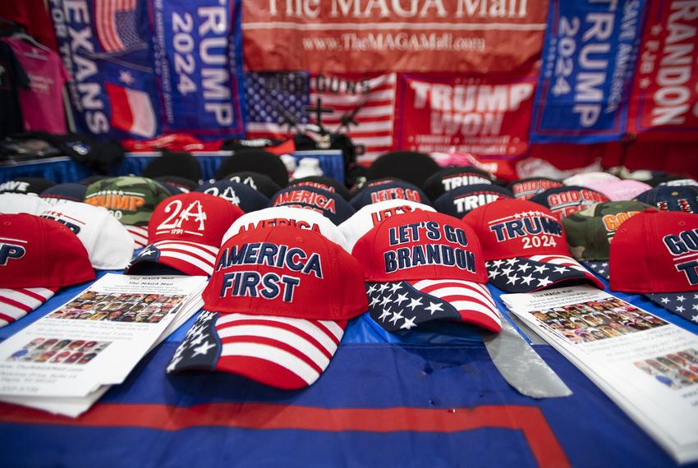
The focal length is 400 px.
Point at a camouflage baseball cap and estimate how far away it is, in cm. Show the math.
Pixel: (598, 227)
Endpoints: (569, 247), (638, 201)
Span in pixels = sqrt((638 - 569)^2 + (247 - 201)^2) = 83 px
Real span: about 13.8 cm
Depth = focal length * real span / span in pixels = 400 * 13.8 / 83 = 66.5 cm
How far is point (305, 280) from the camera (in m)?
0.461
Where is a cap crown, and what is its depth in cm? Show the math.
Pixel: (286, 276)
Endpoints: (215, 271), (363, 282)
Span in pixels = sqrt((363 - 215)^2 + (282 - 271)^2) = 148 px
Real span: about 17.5 cm
Depth = focal length * real span / span in pixels = 400 * 17.5 / 148 = 47.3 cm
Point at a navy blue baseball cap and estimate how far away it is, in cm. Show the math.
Pixel: (470, 199)
Endpoints: (433, 207), (511, 190)
Span in pixels = sqrt((511 - 433)^2 + (207 - 190)^2) = 80 px
Real span: about 15.6 cm
Depth = focal length * real span / span in pixels = 400 * 15.6 / 80 = 78.0 cm
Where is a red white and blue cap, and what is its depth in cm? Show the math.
Pixel: (274, 309)
Endpoints: (167, 371), (348, 254)
Span in pixels = sqrt((348 - 167)^2 + (371 - 254)^2) = 216 px
Real span: about 24.3 cm
Depth = focal length * real span / span in pixels = 400 * 24.3 / 216 = 45.0 cm
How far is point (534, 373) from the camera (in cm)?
42.3
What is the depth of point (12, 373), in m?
0.389
